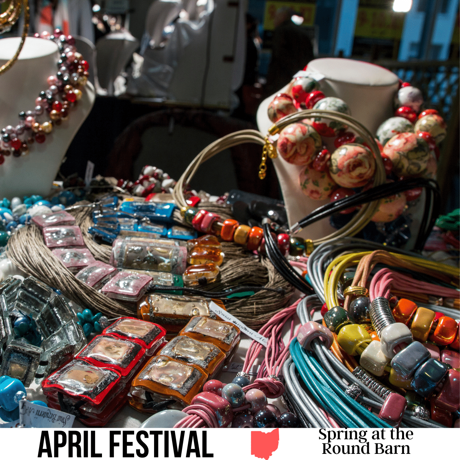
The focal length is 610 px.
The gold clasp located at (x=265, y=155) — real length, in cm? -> 4 centimetres
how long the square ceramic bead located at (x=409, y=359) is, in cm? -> 3 centimetres
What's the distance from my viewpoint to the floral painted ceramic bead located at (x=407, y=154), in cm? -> 62 centimetres
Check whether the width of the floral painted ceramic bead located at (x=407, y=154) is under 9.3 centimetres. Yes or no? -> yes
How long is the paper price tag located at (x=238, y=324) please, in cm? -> 6 centimetres
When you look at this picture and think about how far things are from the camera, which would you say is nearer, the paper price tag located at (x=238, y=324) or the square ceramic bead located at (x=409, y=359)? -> the square ceramic bead
